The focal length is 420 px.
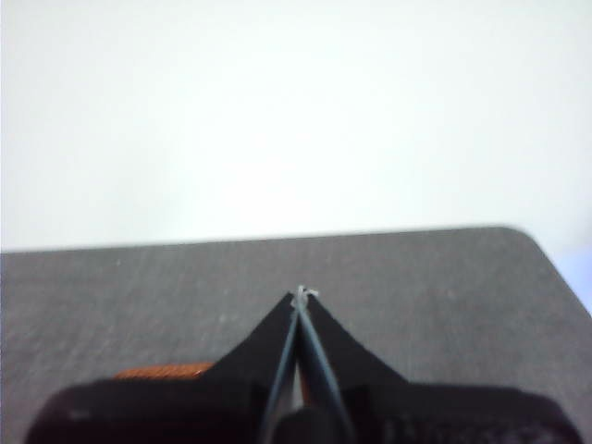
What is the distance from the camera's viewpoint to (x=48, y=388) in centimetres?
54.5

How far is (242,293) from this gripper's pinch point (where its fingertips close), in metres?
0.55

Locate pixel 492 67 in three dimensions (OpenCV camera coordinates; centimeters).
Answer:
(27.7, -22.4, 61.5)

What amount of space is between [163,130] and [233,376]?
637 mm

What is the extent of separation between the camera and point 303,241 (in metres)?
0.78

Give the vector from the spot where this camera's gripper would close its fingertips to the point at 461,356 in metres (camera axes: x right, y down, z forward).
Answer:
(0.211, 0.156, 0.427)

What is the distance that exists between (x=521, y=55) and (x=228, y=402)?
0.69m

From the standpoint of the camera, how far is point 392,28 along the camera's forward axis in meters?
0.58

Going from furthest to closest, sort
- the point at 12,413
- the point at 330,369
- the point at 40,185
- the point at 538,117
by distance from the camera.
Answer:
1. the point at 40,185
2. the point at 538,117
3. the point at 12,413
4. the point at 330,369

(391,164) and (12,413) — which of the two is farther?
(391,164)

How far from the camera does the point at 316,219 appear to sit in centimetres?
76.2

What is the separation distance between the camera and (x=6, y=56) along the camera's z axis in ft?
1.94

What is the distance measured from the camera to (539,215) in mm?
763

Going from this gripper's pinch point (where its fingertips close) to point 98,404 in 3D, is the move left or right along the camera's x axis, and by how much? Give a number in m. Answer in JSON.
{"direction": "left", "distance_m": 0.026}

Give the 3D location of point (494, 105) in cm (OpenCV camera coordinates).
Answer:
(29.5, -17.8, 64.8)

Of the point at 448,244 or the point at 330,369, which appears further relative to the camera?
the point at 448,244

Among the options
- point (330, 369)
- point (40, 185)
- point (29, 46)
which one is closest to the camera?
point (330, 369)

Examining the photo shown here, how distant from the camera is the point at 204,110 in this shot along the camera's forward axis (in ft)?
2.11

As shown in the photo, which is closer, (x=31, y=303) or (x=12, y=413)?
(x=12, y=413)

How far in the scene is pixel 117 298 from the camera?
2.206 feet

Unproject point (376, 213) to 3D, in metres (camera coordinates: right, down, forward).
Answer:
(0.132, -0.013, 0.757)

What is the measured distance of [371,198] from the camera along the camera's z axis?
0.74 m

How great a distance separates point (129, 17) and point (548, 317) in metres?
0.72

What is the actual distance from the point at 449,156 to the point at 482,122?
7.1 centimetres

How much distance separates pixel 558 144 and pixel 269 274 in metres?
0.52

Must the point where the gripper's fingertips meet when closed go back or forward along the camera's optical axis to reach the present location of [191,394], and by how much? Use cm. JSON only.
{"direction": "back", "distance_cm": 7.8}

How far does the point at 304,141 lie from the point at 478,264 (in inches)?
14.06
